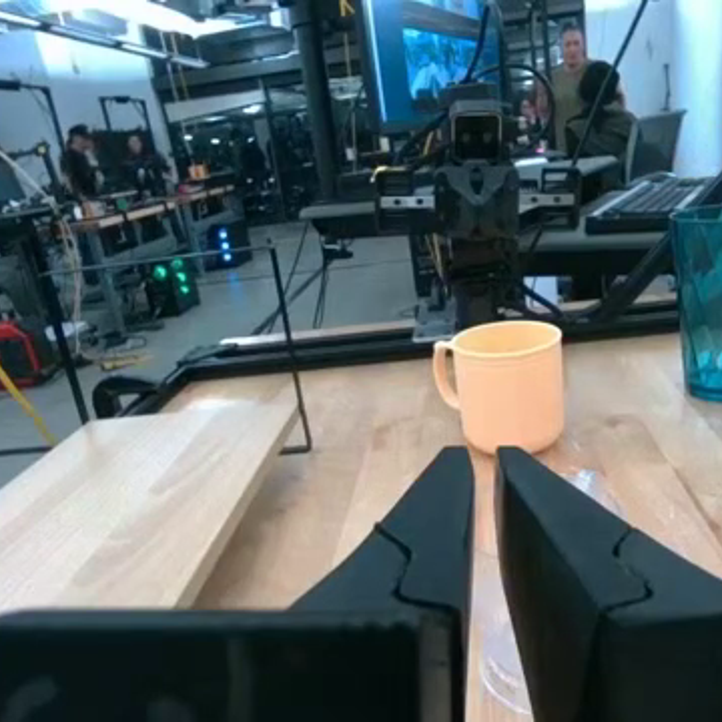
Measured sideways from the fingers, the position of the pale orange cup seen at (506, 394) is 49 mm right.
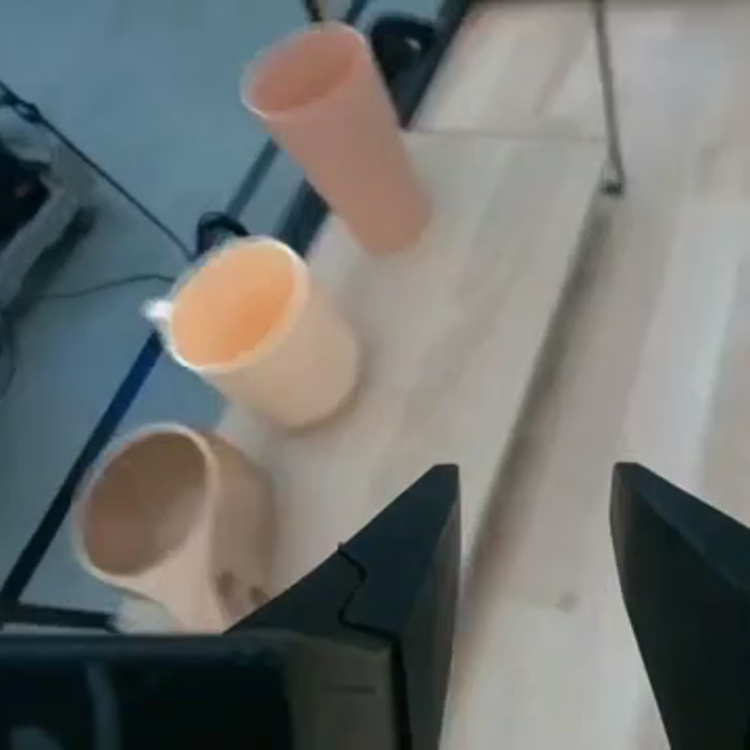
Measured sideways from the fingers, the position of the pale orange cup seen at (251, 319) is 142 mm left.
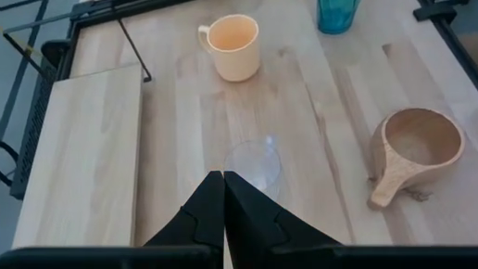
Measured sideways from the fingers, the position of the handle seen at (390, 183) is 215 mm right.
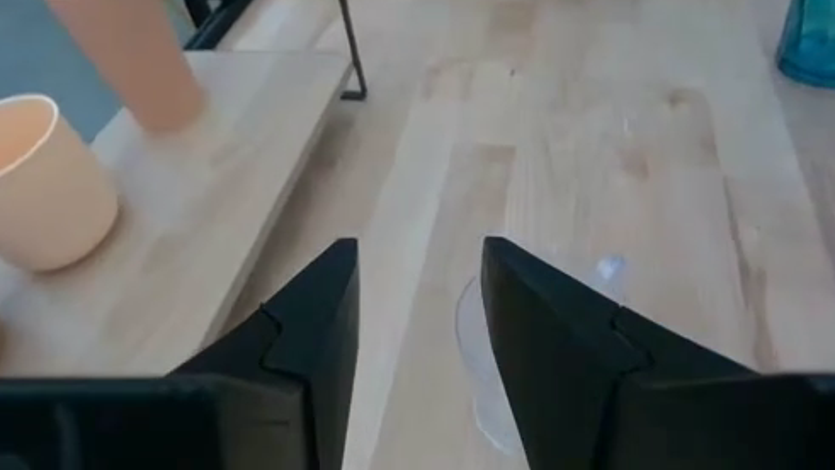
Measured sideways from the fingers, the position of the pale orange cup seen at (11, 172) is 208 mm left.
